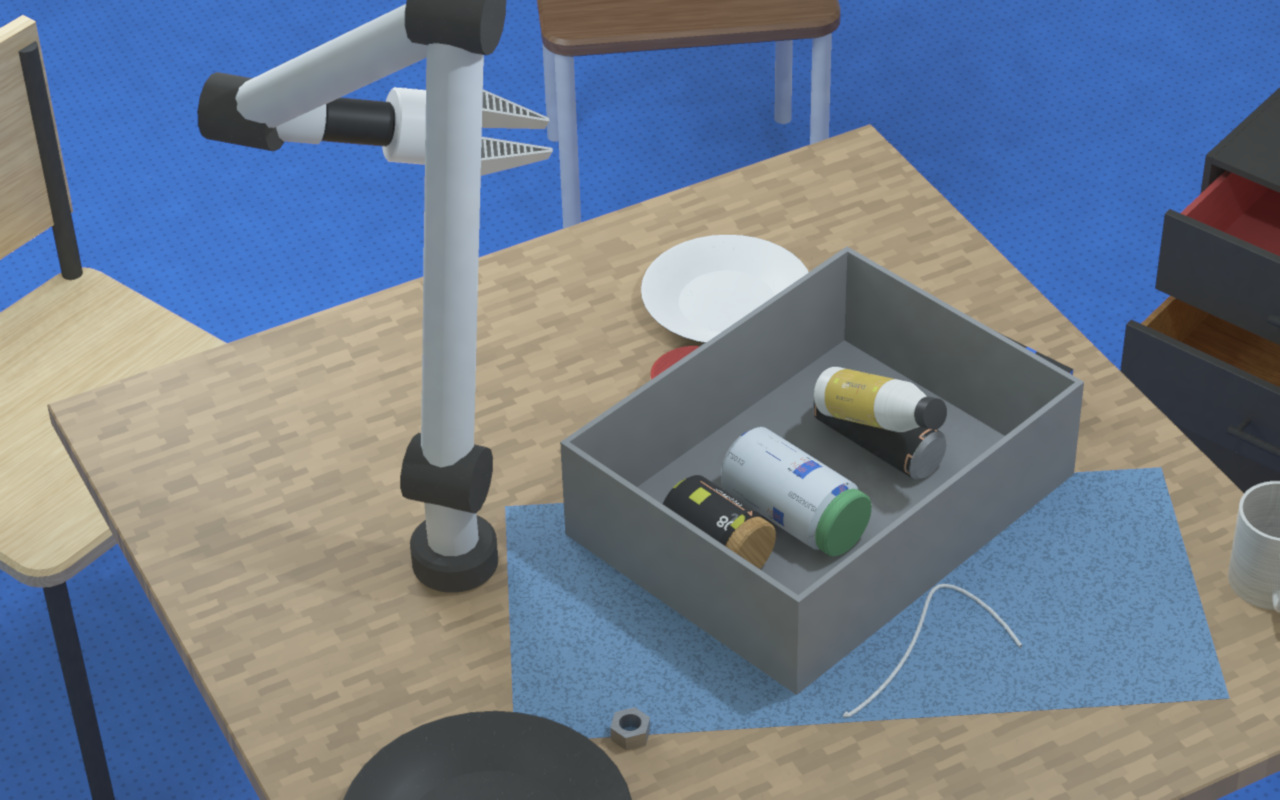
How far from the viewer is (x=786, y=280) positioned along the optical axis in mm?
2944

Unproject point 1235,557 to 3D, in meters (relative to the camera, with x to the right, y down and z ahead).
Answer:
(0.550, 0.146, 2.587)

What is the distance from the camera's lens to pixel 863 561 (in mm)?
2495

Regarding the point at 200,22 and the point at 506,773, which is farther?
the point at 200,22

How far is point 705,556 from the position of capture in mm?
2517

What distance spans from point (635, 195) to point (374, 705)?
6.902 feet

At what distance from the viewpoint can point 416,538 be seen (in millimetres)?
2634

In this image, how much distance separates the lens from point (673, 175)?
456.3 centimetres

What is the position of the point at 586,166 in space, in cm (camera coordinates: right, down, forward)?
(-8.8, -38.2, 458.7)

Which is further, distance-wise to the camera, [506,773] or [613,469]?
[613,469]

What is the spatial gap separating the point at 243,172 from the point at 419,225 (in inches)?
13.12

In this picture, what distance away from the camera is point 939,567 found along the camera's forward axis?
8.567 ft

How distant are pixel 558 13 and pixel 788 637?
5.950 feet

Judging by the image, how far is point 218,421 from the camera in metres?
2.816

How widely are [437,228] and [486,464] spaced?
0.254 meters

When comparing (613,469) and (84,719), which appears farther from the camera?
(84,719)

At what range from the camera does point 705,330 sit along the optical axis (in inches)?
113.99
